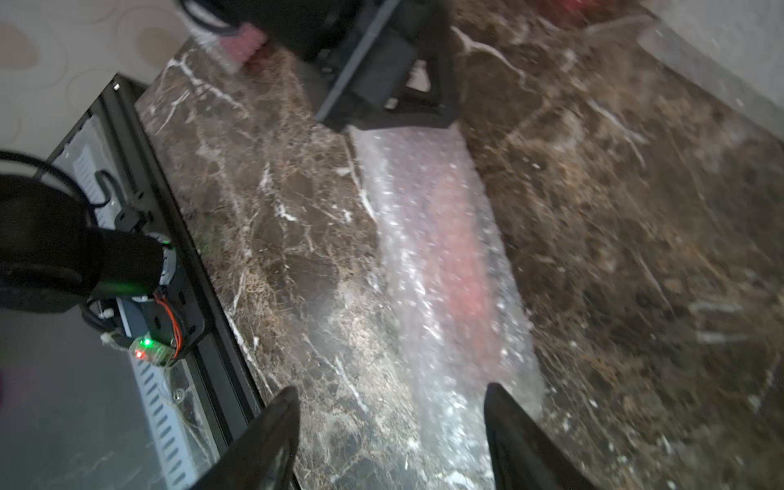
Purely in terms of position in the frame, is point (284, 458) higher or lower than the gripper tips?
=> Lower
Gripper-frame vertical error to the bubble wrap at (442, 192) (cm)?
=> Up: 3.7 centimeters
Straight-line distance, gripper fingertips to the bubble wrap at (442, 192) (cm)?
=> Approximately 11.8 centimeters
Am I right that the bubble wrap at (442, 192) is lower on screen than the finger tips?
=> No
